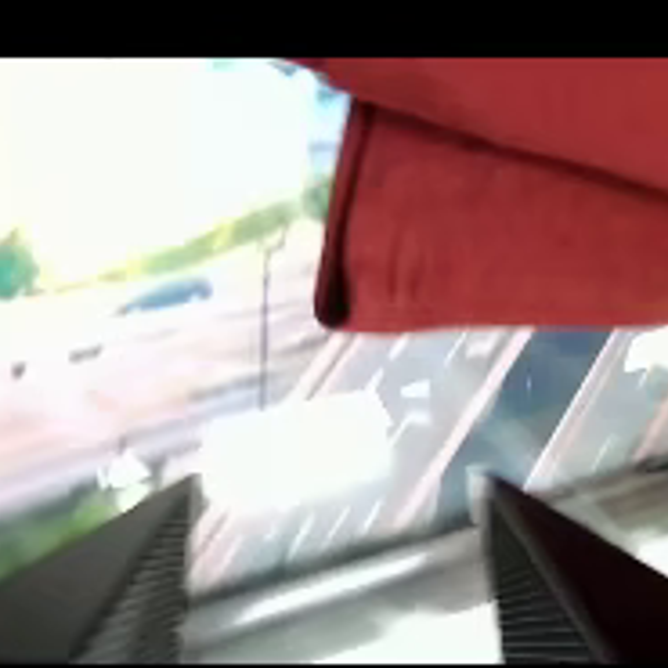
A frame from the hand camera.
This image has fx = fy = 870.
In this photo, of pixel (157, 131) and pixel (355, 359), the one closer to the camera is pixel (157, 131).
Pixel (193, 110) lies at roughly 7in from the camera.
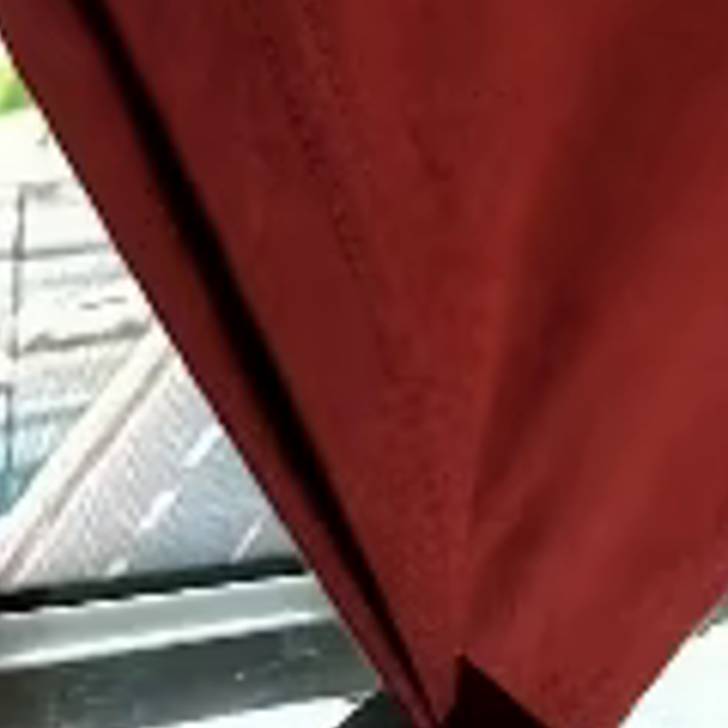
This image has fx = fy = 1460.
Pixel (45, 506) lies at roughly 10in from the camera.
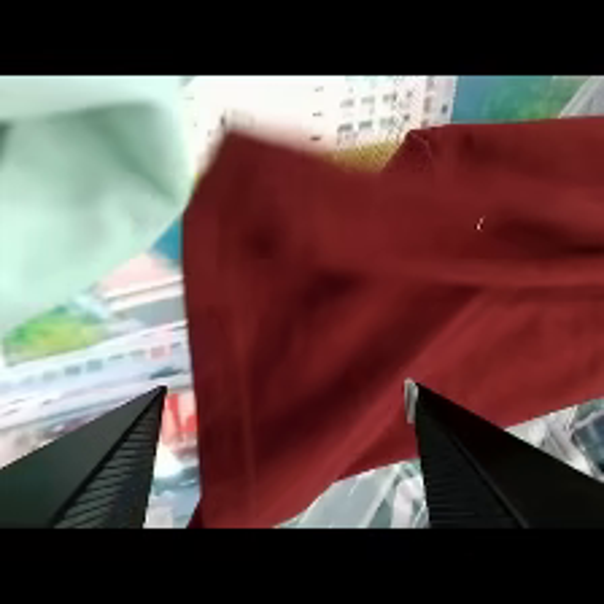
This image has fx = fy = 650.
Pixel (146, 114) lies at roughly 5in from the camera.
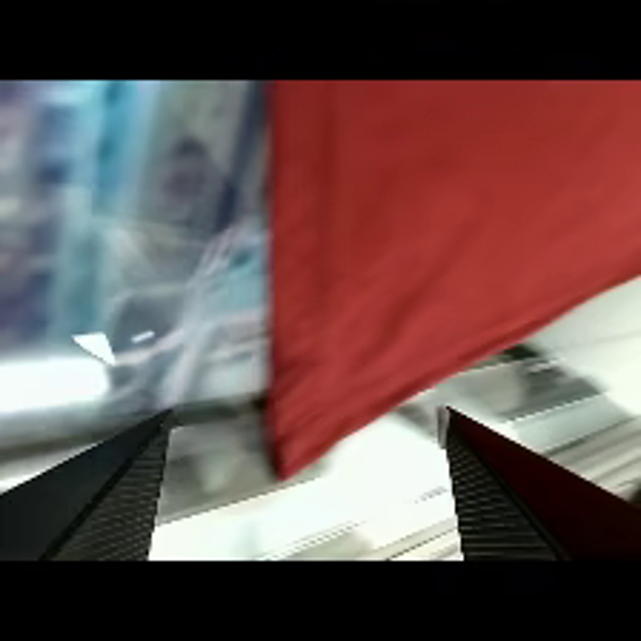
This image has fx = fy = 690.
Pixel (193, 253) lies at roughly 7in from the camera.
